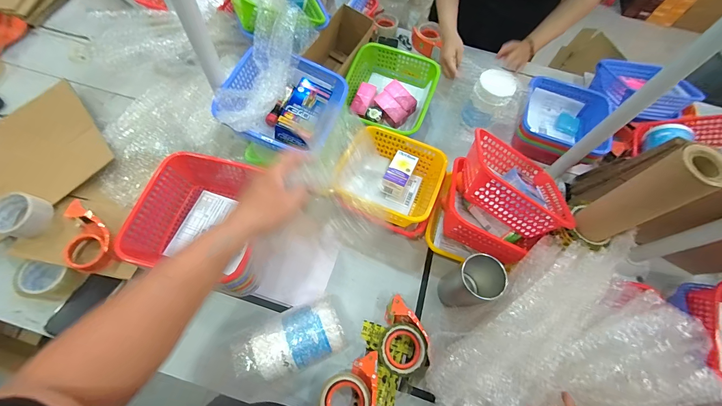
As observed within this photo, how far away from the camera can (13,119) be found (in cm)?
83.0

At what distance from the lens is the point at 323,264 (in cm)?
73.0

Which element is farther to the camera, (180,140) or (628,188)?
(180,140)

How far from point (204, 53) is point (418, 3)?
1.094 metres

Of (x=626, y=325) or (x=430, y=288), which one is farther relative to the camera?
(x=430, y=288)

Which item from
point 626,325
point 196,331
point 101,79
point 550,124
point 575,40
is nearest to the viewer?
point 626,325

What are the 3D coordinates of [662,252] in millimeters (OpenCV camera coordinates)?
(702, 116, 726)

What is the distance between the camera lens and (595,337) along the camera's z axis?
51.5 centimetres

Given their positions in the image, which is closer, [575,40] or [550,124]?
[550,124]

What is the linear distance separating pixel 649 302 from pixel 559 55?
1.490 meters

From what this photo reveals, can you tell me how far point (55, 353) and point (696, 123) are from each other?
135.1cm

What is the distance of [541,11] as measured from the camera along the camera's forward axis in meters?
1.043

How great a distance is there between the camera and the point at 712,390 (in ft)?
1.579

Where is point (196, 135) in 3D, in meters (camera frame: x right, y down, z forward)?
(-0.378, -0.154, 0.715)

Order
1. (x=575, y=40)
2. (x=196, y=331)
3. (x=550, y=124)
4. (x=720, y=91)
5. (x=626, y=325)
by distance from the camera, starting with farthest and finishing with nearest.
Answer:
1. (x=575, y=40)
2. (x=720, y=91)
3. (x=550, y=124)
4. (x=196, y=331)
5. (x=626, y=325)

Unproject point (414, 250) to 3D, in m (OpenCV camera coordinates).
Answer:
(0.132, 0.117, 0.770)

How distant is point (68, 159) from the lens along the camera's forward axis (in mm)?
791

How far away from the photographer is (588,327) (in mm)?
534

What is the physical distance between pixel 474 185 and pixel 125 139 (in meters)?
0.788

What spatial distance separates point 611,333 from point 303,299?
571 millimetres

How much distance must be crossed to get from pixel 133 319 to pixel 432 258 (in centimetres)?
60.6

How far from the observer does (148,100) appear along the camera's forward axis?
78.8 cm

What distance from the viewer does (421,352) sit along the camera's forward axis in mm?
628
